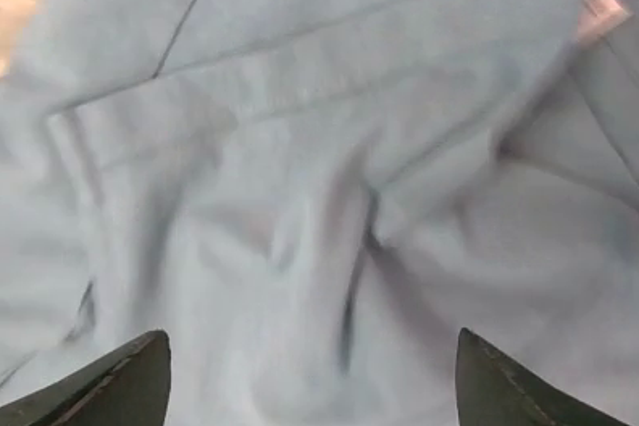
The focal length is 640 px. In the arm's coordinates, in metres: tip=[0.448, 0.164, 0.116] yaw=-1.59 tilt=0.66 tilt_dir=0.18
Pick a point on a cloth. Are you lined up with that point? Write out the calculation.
Cloth: pixel (299, 128)
Spot straight below the gripper: (359, 259)
Error right in the image ≈ -0.022 m
Error up in the image ≈ 0.050 m
Image right, in the arm's axes = (cos(yaw), sin(yaw)) = (cos(-1.59), sin(-1.59)) = (-0.019, -1.000)
Image up, in the arm's axes = (-sin(yaw), cos(yaw)) = (1.000, -0.019)
Move = error right * image right + error up * image up = -0.022 * (-0.019, -1.000) + 0.050 * (1.000, -0.019) = (0.050, 0.021) m
Target = tip + move = (0.448, 0.164) + (0.050, 0.021) = (0.498, 0.185) m
Distance to move = sqrt(0.050^2 + 0.021^2) = 0.054 m
Lined up (within 0.02 m)? 0.054 >= 0.02, so no
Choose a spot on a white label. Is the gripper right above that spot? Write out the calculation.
White label: pixel (604, 13)
Spot straight below the gripper: (359, 259)
Error right in the image ≈ 0.082 m
Error up in the image ≈ 0.088 m
Image right, in the arm's axes = (cos(yaw), sin(yaw)) = (cos(-1.59), sin(-1.59)) = (-0.019, -1.000)
Image up, in the arm's axes = (-sin(yaw), cos(yaw)) = (1.000, -0.019)
Move = error right * image right + error up * image up = 0.082 * (-0.019, -1.000) + 0.088 * (1.000, -0.019) = (0.086, -0.084) m
Target = tip + move = (0.448, 0.164) + (0.086, -0.084) = (0.534, 0.080) m
Distance to move = sqrt(0.086^2 + (-0.084)^2) = 0.120 m
Lined up (within 0.02 m)? 0.120 >= 0.02, so no
